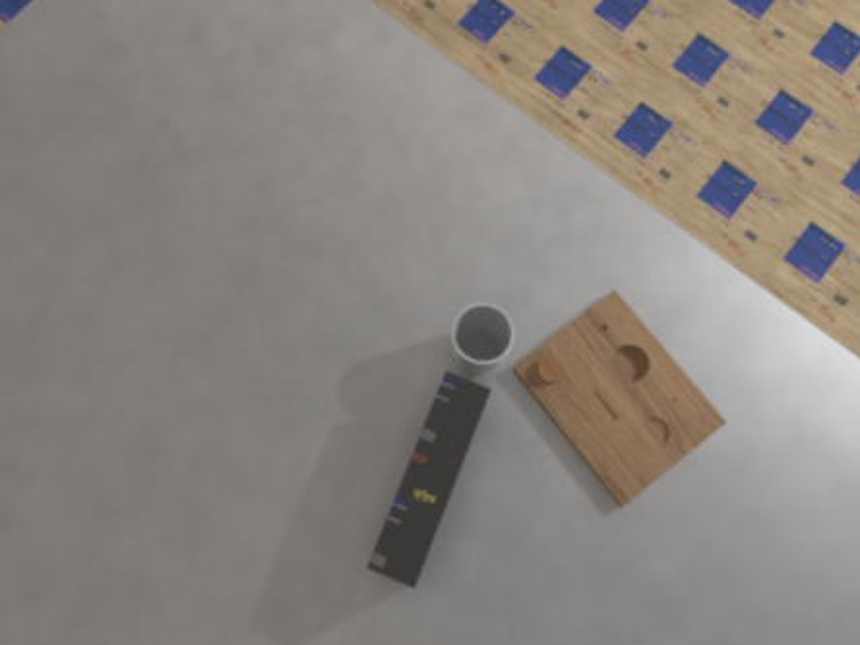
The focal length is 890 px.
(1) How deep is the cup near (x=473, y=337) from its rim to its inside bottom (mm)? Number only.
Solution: 91
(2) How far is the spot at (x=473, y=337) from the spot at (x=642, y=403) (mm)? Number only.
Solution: 203
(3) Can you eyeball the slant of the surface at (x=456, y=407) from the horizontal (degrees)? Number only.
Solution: 0
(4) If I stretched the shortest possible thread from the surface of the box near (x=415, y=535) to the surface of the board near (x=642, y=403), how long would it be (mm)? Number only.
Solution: 45
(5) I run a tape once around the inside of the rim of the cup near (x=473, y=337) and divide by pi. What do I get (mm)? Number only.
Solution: 60
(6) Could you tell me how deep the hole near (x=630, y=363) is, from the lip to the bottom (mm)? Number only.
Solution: 14
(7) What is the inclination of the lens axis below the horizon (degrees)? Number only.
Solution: 78
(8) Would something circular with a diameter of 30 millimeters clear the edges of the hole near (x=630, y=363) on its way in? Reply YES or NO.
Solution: YES
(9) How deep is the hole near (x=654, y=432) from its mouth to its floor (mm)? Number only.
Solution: 5
